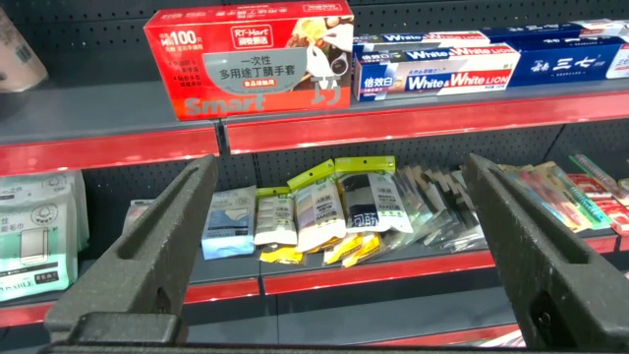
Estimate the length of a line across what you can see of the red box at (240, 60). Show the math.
True size ≈ 22.5 cm
Opposite edges: (159, 66), (351, 53)
Size in pixels = √((351 − 159)² + (66 − 53)²) = 192 px
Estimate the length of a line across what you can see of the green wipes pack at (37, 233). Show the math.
True size ≈ 22.7 cm
Opposite edges: (36, 190), (39, 293)
Size in pixels = √((39 − 36)² + (293 − 190)²) = 103 px
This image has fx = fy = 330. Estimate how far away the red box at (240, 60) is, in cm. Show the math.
Depth = focal length × true size ÷ size in pixels = 330 × 22.5 ÷ 192 = 38.7 cm
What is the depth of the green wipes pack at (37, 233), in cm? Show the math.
Depth = focal length × true size ÷ size in pixels = 330 × 22.7 ÷ 103 = 72.7 cm
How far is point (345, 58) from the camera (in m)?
0.386
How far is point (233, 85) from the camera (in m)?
0.400
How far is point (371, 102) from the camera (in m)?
0.444
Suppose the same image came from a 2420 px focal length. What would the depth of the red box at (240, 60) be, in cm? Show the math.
Depth = focal length × true size ÷ size in pixels = 2420 × 22.5 ÷ 192 = 283.6 cm
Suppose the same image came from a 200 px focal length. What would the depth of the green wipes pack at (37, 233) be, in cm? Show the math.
Depth = focal length × true size ÷ size in pixels = 200 × 22.7 ÷ 103 = 44.1 cm
